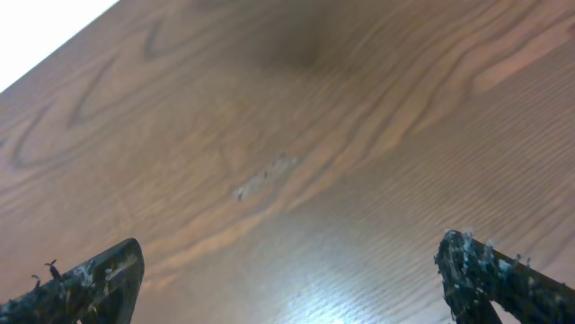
Find the distance between the point at (23, 293) and the camera. Use a full sentence.
The distance between the lens and the point at (23, 293) is 38.3 cm.
At what distance from the camera does the point at (30, 182) appear? Use a full sentence.
Looking through the camera, the point at (30, 182) is about 39.2 cm away.
Depth estimate for the point at (430, 163), please. Use a full sentence.
The estimated depth of the point at (430, 163) from the camera is 29.3 cm.
How far do you reckon the point at (430, 163) is from the point at (30, 182)? Use a full sentence.
The vector from the point at (430, 163) to the point at (30, 182) has a length of 50.3 cm.
Which one's nearer, the point at (14, 256) or the point at (391, 63)? Use a full sentence.
Of the point at (14, 256) and the point at (391, 63), the one in front from the camera's view is the point at (391, 63).
